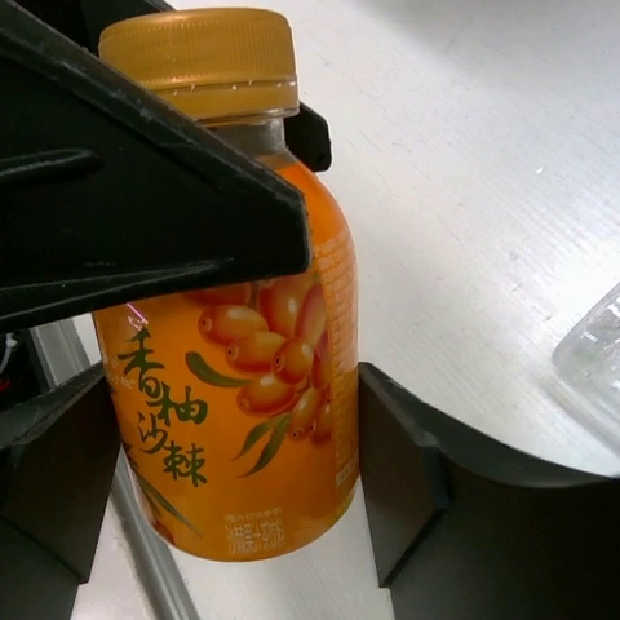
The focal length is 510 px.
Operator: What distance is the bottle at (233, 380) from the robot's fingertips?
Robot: About 1.6 inches from the bottle at (233, 380).
